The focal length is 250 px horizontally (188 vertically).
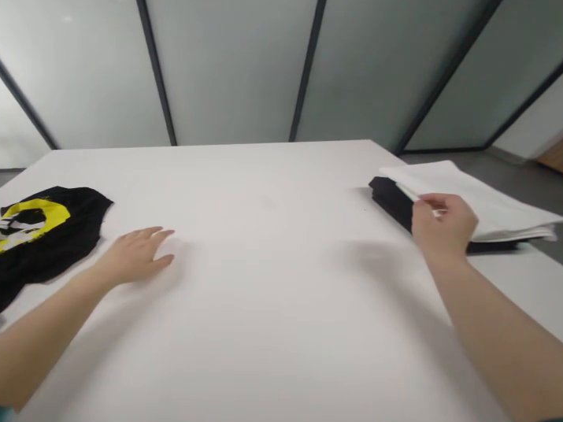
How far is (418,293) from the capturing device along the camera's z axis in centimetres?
44.4

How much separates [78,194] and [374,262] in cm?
70.4

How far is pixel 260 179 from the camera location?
2.146ft

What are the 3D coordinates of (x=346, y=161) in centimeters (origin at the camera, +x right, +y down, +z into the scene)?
(18.5, -20.0, 79.9)

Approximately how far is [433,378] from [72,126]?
2.518 metres

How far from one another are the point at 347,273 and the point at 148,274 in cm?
32.5

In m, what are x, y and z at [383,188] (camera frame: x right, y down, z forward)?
(0.231, -0.071, 0.652)

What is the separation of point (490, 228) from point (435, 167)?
24.2cm

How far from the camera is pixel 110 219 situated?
0.487 meters

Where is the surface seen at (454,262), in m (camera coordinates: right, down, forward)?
(0.214, 0.086, 0.376)

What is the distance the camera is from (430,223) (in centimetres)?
39.4

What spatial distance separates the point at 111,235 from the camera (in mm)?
448

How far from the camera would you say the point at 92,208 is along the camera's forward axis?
504mm

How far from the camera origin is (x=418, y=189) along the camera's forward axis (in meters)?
0.606

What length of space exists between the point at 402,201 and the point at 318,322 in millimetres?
395

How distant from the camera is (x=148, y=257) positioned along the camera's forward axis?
340 mm

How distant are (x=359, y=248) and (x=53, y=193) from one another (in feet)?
2.432

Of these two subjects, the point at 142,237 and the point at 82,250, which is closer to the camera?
the point at 142,237

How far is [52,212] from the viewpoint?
47.3 cm
